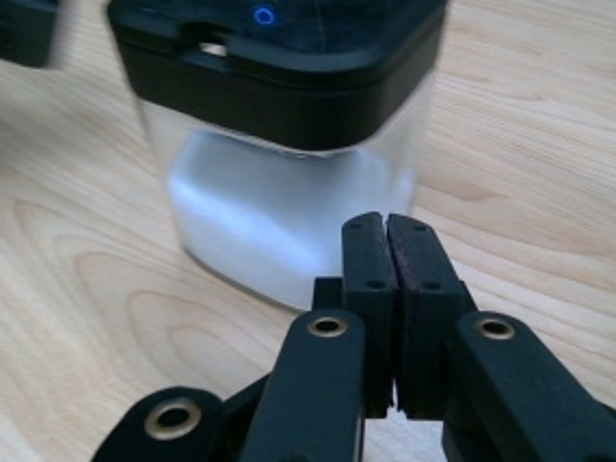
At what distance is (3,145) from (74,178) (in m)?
0.048

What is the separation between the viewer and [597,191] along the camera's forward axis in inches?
7.74

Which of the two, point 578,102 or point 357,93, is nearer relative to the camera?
point 357,93

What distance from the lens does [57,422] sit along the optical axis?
13.2 centimetres

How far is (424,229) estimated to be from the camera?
0.098 meters

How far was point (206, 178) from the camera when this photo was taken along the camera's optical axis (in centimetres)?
14.3

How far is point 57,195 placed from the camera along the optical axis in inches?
7.94

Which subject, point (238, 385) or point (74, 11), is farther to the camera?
point (74, 11)

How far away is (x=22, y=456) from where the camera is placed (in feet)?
0.413

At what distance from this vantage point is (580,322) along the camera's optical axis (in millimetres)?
148

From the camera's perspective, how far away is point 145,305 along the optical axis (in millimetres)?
160

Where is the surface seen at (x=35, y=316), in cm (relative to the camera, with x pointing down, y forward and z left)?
(2.8, 15.8, 8.8)

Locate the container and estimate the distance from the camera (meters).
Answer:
(286, 119), 0.106 meters

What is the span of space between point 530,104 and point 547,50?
80mm

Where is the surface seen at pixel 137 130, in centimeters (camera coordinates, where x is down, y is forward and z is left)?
(-4.9, 23.7, 8.3)

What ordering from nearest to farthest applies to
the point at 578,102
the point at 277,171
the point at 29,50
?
the point at 277,171
the point at 29,50
the point at 578,102

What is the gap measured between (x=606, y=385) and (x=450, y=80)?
19.2cm

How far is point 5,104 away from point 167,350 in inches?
7.39
